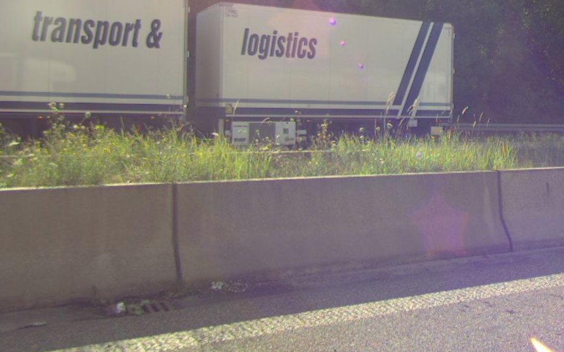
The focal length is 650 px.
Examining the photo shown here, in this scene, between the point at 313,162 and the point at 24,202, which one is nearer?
the point at 24,202

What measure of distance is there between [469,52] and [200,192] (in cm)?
1635

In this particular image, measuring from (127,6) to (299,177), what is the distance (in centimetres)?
1164

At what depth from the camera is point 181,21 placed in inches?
665

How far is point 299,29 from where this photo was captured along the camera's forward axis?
711 inches

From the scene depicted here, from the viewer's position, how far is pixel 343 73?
1868cm

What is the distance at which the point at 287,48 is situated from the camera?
18.0m

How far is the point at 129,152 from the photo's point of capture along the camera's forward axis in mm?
6752

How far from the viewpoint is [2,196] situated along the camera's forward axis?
17.5 ft

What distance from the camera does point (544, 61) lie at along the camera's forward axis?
34721 millimetres

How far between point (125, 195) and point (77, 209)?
37cm

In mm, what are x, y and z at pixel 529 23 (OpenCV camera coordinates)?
(13784, -8176, 34478)

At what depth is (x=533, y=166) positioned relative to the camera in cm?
724

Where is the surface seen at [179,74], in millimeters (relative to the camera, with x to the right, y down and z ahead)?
(-2541, -2502, 17066)

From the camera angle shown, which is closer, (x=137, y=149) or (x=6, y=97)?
(x=137, y=149)

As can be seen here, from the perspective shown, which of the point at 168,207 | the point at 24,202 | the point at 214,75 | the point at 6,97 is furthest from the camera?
the point at 214,75

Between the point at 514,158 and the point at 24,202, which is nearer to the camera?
the point at 24,202

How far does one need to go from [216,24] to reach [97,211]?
12.3 m

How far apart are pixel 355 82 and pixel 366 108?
0.80m

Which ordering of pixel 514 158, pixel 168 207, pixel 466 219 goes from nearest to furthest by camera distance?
pixel 168 207
pixel 466 219
pixel 514 158

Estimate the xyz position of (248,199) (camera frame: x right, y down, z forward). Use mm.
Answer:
(-286, 197, 6060)

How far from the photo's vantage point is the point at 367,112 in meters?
19.1

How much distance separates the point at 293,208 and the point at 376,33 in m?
13.7
